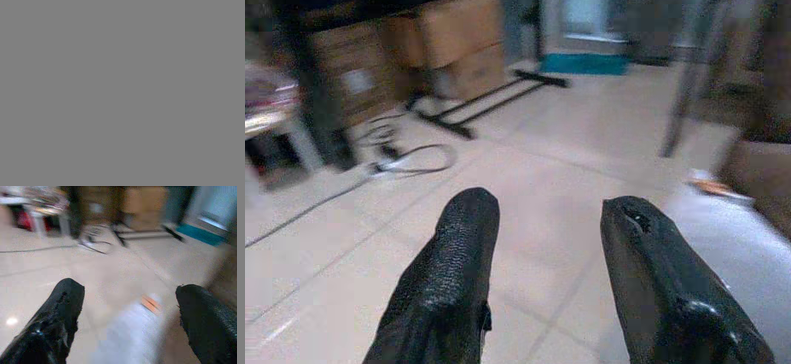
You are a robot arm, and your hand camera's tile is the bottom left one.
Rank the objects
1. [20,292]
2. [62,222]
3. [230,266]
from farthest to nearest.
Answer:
[62,222] > [20,292] > [230,266]

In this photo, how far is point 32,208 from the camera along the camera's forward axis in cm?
116.1

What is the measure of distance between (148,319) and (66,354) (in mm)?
323

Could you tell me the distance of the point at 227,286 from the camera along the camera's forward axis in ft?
1.20

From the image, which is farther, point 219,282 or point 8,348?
point 219,282

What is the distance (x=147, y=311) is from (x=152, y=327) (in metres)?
0.04

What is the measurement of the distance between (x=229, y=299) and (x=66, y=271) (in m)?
0.89

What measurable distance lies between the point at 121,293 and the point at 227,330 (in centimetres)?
85.3

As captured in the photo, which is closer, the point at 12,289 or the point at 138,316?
the point at 138,316

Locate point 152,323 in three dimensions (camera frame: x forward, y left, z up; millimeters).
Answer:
(365, -82, -120)

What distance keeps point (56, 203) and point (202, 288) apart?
4.285 ft

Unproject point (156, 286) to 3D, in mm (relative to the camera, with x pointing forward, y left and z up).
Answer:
(969, -240, -82)

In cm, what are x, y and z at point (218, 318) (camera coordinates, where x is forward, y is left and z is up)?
(6.5, -4.3, -1.9)

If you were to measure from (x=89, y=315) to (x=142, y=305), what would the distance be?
464mm

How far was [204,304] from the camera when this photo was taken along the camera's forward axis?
2.91 inches

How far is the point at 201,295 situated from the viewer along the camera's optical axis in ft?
0.26

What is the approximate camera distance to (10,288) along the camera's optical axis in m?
0.88

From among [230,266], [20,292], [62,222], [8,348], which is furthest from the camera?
[62,222]

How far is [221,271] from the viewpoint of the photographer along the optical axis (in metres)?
0.37

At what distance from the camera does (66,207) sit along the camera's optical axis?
47.29 inches

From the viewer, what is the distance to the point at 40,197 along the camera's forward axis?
1.10 m

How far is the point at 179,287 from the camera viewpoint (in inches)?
3.94

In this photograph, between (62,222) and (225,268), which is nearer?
(225,268)
